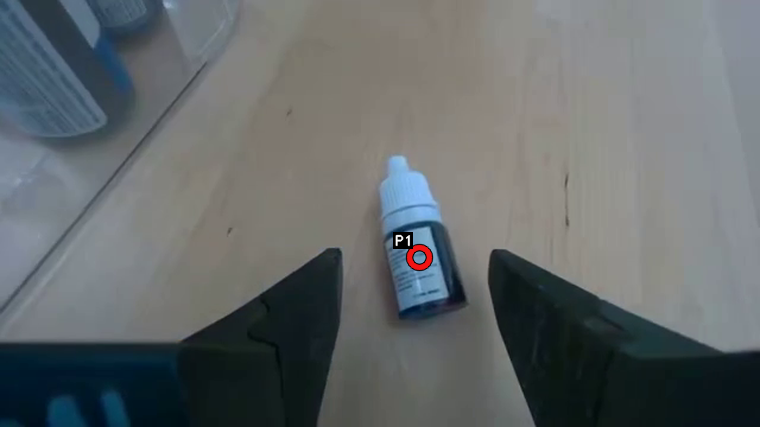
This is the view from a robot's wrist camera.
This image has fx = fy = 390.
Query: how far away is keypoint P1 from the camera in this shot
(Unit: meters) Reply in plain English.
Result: Depth: 0.10 m.
